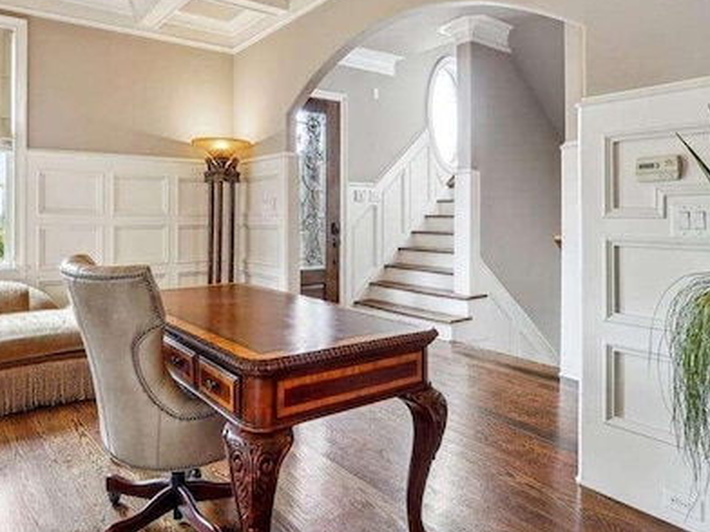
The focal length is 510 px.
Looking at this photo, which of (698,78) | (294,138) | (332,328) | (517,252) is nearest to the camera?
(332,328)

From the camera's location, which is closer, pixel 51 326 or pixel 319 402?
pixel 319 402

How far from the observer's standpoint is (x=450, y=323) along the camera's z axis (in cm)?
499

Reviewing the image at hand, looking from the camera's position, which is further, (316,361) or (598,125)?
(598,125)

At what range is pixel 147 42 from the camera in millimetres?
4504

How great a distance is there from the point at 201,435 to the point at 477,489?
1323 mm

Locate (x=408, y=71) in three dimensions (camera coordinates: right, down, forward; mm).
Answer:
(629, -2430, 6344)

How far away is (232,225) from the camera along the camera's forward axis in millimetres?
4853

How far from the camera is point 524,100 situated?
5.90 metres

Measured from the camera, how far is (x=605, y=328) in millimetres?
2430

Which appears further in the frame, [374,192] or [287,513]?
[374,192]

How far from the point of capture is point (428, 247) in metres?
6.24

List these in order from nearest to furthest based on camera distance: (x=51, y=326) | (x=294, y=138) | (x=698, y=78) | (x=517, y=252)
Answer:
1. (x=698, y=78)
2. (x=51, y=326)
3. (x=294, y=138)
4. (x=517, y=252)

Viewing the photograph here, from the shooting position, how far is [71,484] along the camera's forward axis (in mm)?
2213

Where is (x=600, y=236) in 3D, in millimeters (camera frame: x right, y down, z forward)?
(1048, -142, 2423)

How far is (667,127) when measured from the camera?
2.19m

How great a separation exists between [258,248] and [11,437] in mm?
2693

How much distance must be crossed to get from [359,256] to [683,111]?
400cm

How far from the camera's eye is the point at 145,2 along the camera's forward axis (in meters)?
4.04

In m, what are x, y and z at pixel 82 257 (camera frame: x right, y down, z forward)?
(-1.07, -0.03, 1.85)

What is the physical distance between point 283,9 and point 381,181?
2.49 meters

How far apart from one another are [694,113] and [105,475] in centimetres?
291

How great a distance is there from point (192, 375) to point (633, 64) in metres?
2.20
